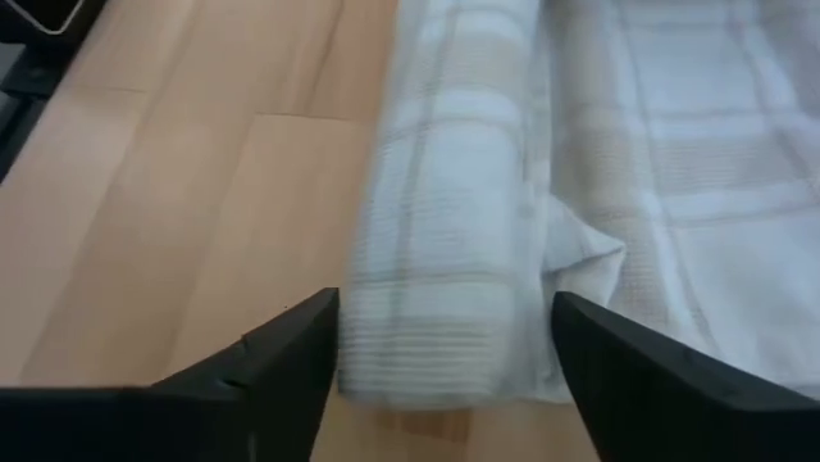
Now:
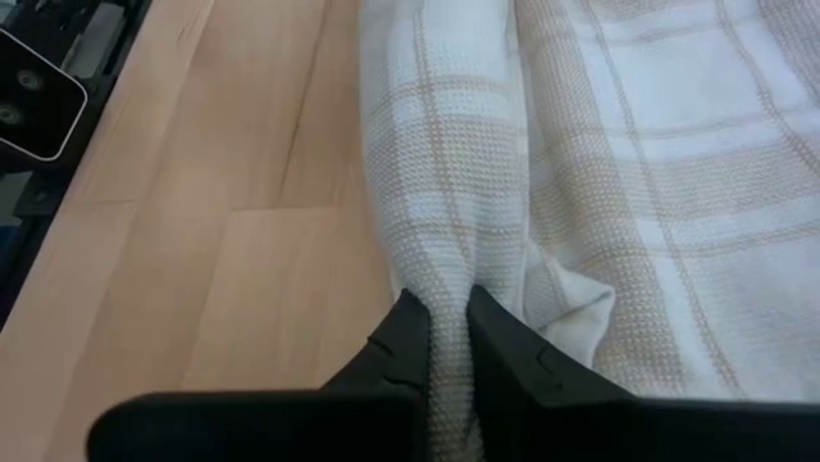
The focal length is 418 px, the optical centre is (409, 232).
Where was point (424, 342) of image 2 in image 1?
on the gripper
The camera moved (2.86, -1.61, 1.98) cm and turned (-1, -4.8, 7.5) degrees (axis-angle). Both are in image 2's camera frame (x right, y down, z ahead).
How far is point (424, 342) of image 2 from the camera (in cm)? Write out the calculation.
Same point in image 1: it moves with the camera, so can't triangulate
Depth ≈ 7.5 cm
